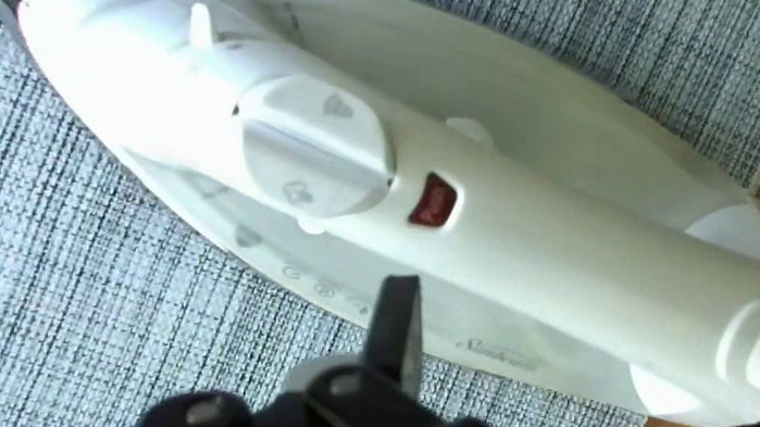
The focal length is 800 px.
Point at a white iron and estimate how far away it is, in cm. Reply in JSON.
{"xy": [369, 142], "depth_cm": 16.6}
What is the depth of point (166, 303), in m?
0.273
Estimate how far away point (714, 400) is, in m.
0.201
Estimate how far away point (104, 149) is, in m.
0.261
